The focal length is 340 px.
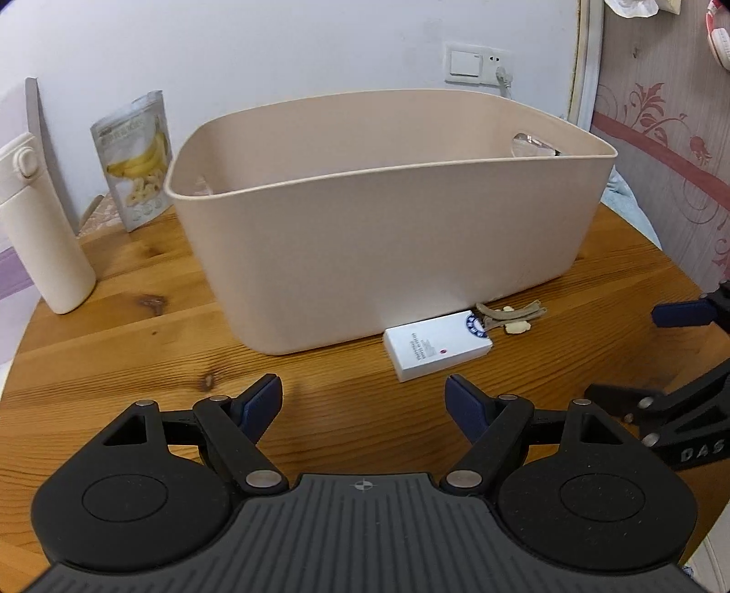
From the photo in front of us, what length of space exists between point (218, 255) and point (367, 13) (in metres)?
0.582

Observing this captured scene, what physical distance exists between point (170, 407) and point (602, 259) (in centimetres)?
39.1

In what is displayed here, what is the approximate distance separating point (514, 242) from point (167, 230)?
0.360 meters

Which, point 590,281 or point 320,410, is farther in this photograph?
point 590,281

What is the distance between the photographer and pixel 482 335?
202 mm

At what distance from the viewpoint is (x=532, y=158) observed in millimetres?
143

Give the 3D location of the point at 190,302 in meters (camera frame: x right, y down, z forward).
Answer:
(-0.142, 0.003, 0.254)

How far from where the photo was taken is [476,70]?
56.8cm

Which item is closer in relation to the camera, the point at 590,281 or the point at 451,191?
the point at 451,191

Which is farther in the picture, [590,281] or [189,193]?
[590,281]

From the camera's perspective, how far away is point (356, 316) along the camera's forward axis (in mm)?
193

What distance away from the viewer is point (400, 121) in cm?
31.2

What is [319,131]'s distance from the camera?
0.295m

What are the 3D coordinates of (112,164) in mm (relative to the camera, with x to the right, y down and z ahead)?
(-292, -156, 292)

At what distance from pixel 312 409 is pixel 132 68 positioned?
621mm

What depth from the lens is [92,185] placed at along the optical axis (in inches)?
18.94

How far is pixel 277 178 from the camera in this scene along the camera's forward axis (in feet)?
1.023
